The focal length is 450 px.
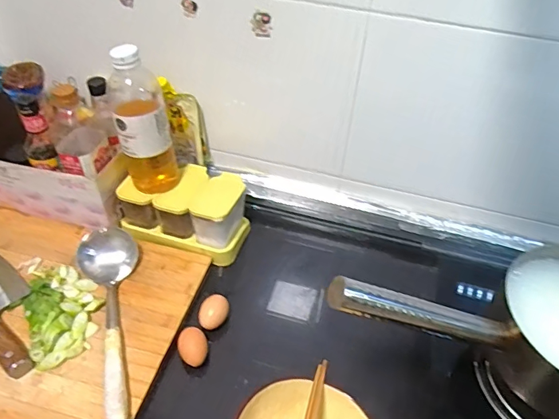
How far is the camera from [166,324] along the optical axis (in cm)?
66.7

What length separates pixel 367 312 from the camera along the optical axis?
41.8cm

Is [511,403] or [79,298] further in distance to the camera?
[79,298]

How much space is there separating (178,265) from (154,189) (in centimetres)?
13.5

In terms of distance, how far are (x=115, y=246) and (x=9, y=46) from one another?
43.8cm

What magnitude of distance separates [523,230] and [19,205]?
0.887 m

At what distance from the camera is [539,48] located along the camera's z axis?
0.662 meters

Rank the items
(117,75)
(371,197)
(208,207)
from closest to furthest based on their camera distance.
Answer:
(117,75) → (208,207) → (371,197)

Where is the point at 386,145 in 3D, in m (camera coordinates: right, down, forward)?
(0.184, -0.111, 0.772)

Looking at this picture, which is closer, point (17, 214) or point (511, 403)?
point (511, 403)

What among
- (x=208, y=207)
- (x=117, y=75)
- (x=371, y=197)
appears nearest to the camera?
(x=117, y=75)

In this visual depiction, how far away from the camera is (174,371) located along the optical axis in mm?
648

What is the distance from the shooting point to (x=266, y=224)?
90.1 cm

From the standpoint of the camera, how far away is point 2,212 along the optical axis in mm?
817

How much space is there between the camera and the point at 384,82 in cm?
70.7

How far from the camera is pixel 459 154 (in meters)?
0.773

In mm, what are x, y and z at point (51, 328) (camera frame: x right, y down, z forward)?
(-321, 168, 639)

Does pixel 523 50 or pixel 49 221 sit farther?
pixel 49 221

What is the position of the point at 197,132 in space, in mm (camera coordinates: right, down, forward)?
(-146, -137, 801)

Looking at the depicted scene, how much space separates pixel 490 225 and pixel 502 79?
0.253 metres

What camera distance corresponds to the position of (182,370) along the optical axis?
649 millimetres

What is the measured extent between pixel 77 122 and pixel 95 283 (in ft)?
0.895

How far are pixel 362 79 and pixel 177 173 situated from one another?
0.349 m
